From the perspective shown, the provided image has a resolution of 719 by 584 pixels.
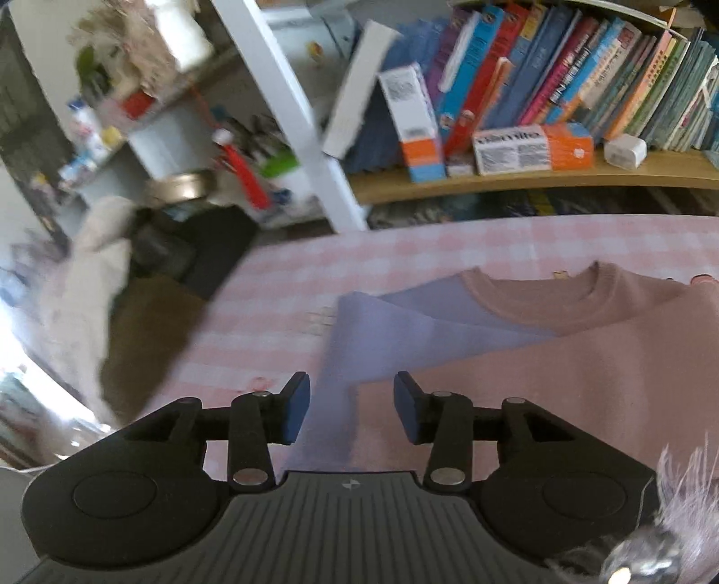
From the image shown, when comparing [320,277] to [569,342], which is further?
[320,277]

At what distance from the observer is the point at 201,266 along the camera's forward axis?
463mm

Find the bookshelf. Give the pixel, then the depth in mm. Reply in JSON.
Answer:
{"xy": [539, 180], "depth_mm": 317}

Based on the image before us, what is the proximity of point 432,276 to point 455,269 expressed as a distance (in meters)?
0.024

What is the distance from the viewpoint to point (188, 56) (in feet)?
0.987

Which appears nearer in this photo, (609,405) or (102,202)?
(609,405)

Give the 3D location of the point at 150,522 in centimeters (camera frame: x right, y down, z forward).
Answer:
(-3.3, 3.6, 3.9)

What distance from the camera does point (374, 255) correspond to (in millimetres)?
390

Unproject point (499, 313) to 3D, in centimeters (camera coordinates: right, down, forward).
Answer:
(12.1, 1.1, 25.1)

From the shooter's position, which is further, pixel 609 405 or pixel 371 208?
pixel 371 208

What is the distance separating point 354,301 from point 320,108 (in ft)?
0.822

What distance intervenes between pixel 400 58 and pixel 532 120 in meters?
0.178

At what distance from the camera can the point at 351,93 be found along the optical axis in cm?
30.6

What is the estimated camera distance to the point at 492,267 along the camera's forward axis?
30.3 cm

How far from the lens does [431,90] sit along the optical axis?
0.344 metres

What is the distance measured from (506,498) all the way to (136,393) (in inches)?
16.97

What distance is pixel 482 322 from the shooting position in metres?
0.251

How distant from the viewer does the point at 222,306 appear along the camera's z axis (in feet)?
1.462
